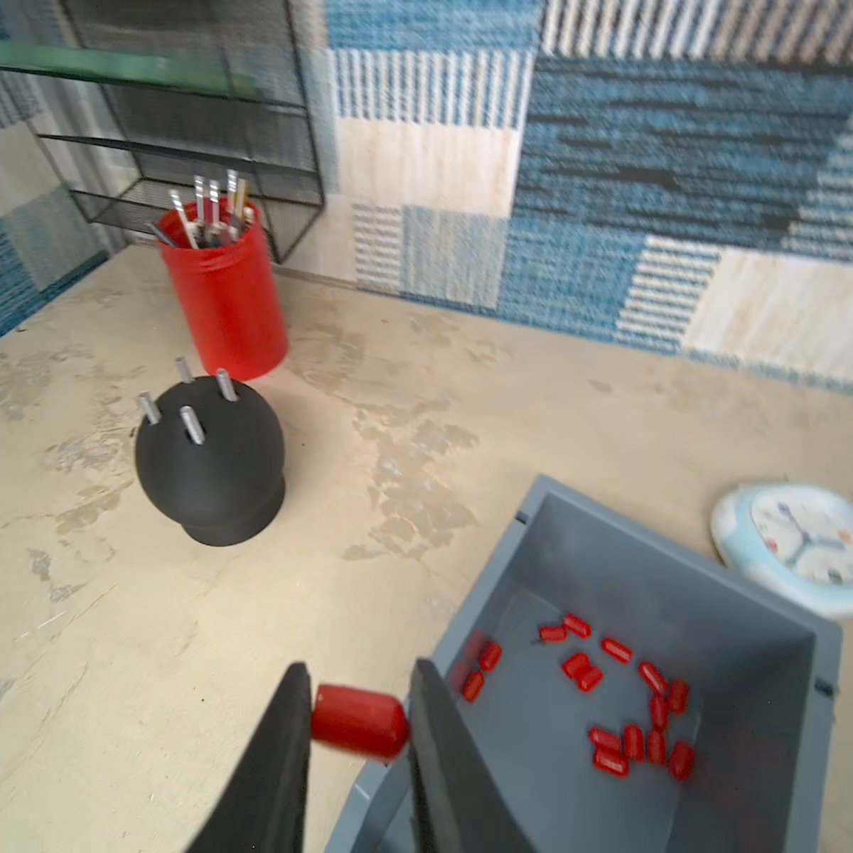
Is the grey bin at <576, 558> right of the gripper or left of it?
right
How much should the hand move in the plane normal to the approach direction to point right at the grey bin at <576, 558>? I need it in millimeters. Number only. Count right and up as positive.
[138, -126]
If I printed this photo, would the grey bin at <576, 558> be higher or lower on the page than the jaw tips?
higher
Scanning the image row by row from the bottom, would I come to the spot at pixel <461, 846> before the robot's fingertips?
yes
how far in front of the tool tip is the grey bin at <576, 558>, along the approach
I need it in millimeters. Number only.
182
